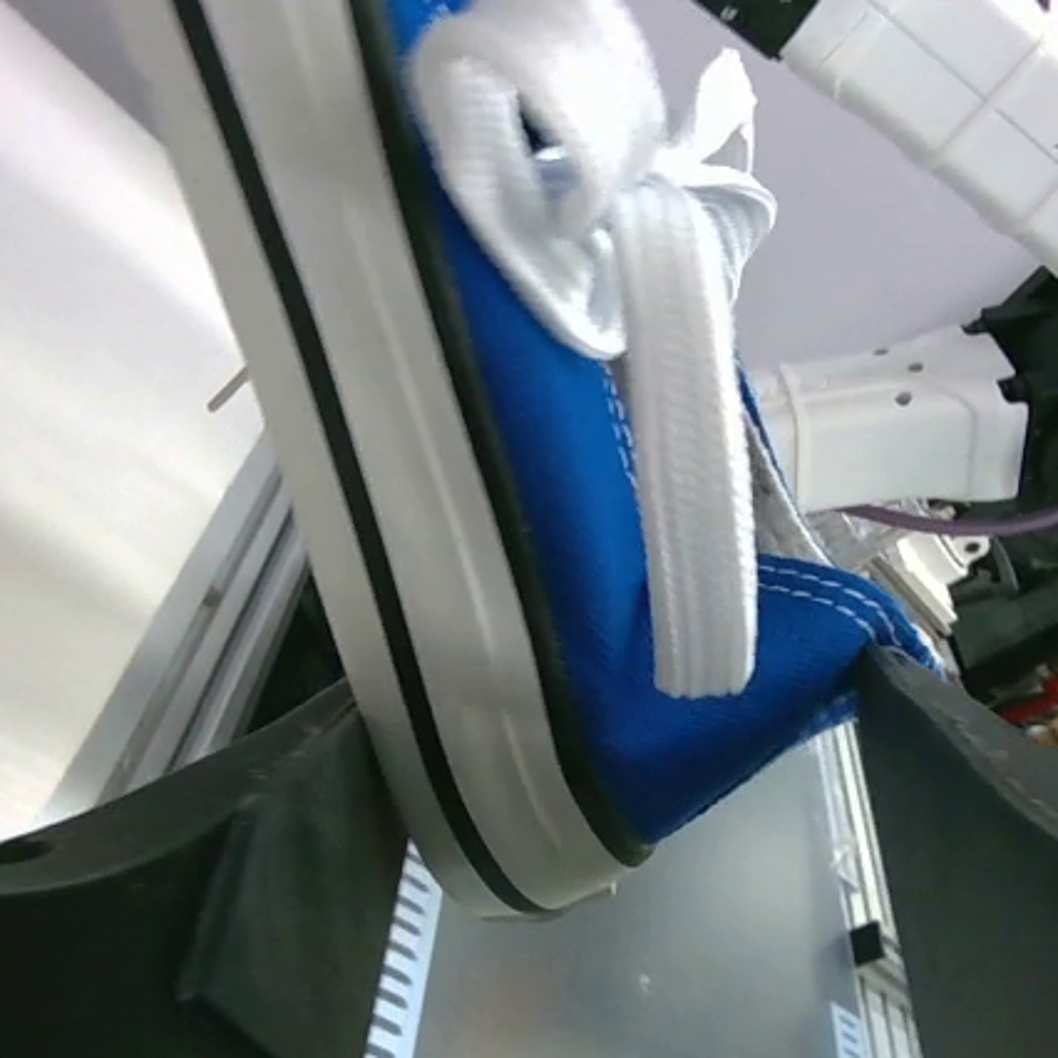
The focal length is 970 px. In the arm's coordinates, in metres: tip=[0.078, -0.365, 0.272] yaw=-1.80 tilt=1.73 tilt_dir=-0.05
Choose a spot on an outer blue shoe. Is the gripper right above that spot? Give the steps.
Outer blue shoe: pixel (453, 445)
Spot straight below the gripper: (639, 672)
Gap right in the image ≈ -0.052 m
Gap up in the image ≈ -0.023 m, ignoring height (the point only appears above the landing spot because of the viewpoint)
Image right, in the arm's axes = (cos(yaw), sin(yaw)) = (cos(-1.80), sin(-1.80)) = (-0.227, -0.974)
Image up, in the arm's axes = (-sin(yaw), cos(yaw)) = (0.974, -0.227)
Move = gap right · image right + gap up · image up = -0.052 · (-0.227, -0.974) + (-0.023) · (0.974, -0.227) = (-0.011, 0.056) m
Target = tip + move = (0.078, -0.365) + (-0.011, 0.056) = (0.067, -0.309) m
Length of the move = √((-0.011)² + 0.056²) = 0.057 m
Lined up (within 0.02 m)? 0.057 ≥ 0.02, so no
